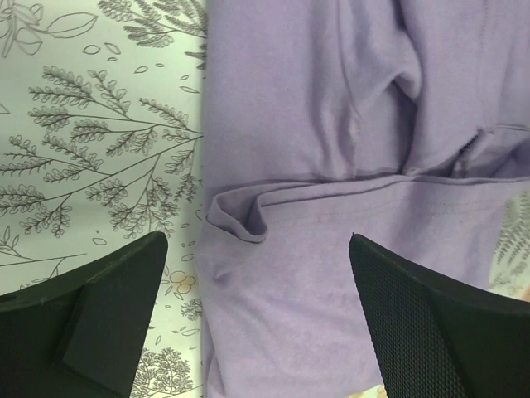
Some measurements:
If we only count the gripper's forward direction, how far is the purple cloth at (361, 116) from the fingertips (mm)? Digits only.
=> 71
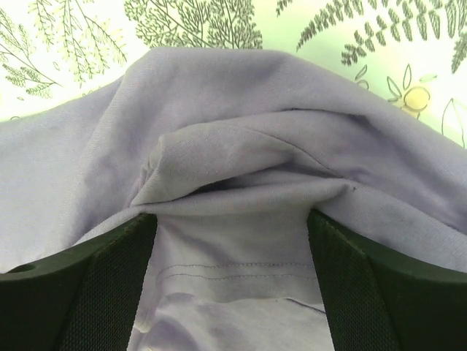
If we only count the gripper's forward direction, how far is the cloth at (224, 142) from the fingertips (mm)? Digits only.
=> 13
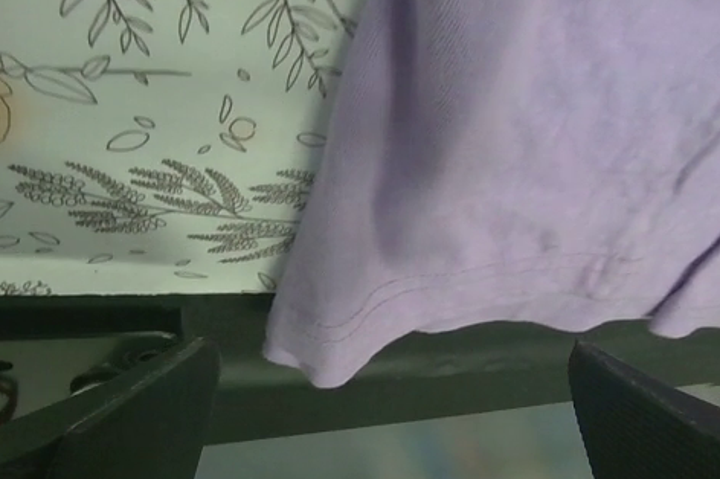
If we only count the gripper's forward direction, how far is the lavender cloth at (580, 89) from the fingertips (mm)? Digits only.
=> 50
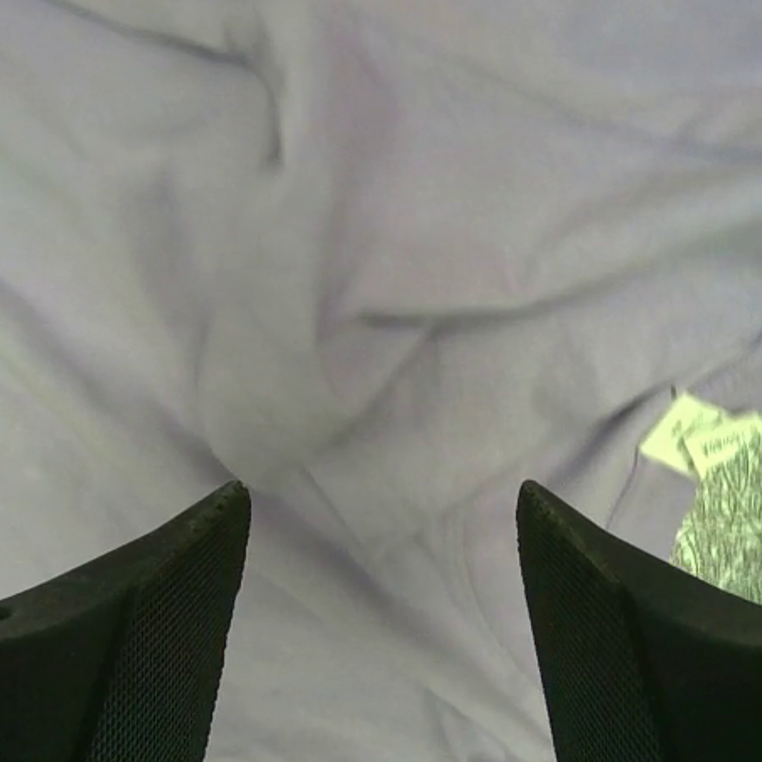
If we only count the gripper's forward direction, how far is the cloth at (383, 262) from the fingertips (mm)? Digits only.
=> 88
